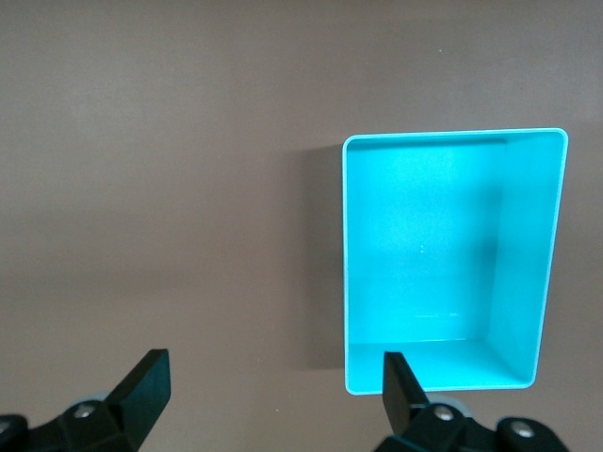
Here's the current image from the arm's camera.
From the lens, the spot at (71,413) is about 0.103 m away.
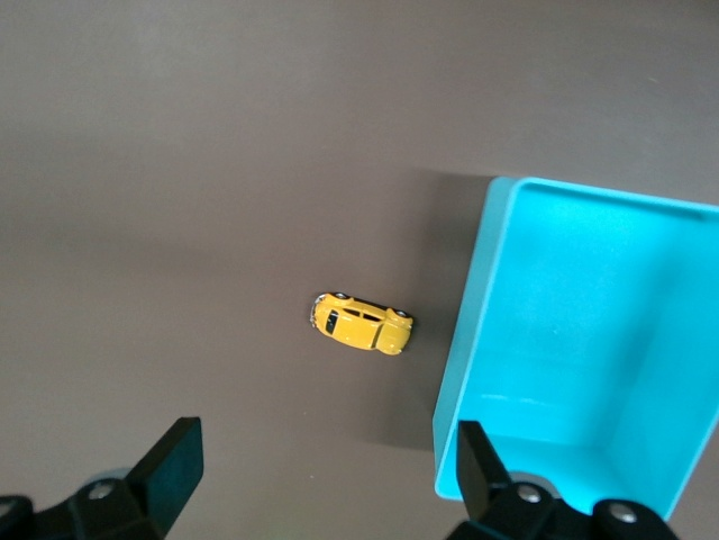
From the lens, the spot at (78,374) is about 0.512 m away.
